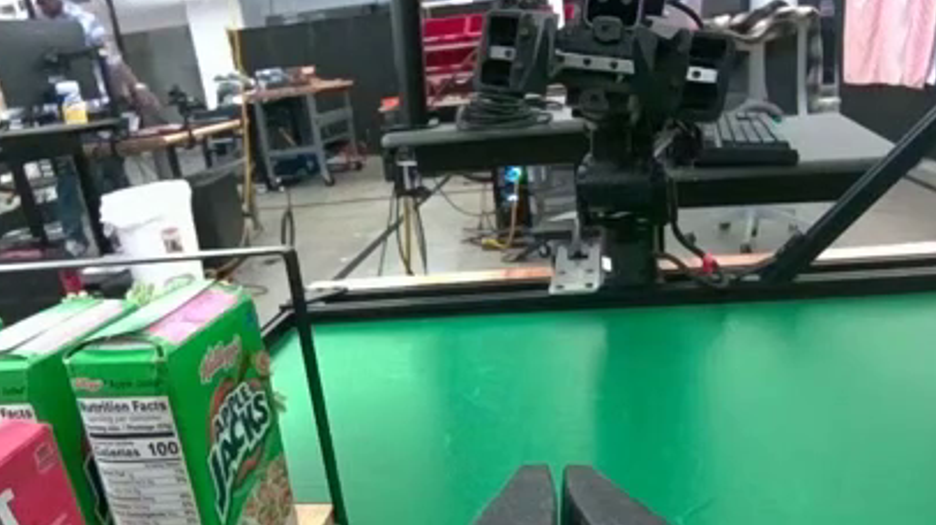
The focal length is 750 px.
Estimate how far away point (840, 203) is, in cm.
69.9
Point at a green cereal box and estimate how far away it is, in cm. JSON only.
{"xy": [171, 369], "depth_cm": 25.8}
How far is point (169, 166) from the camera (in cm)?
485.2
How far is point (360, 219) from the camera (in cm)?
506.6
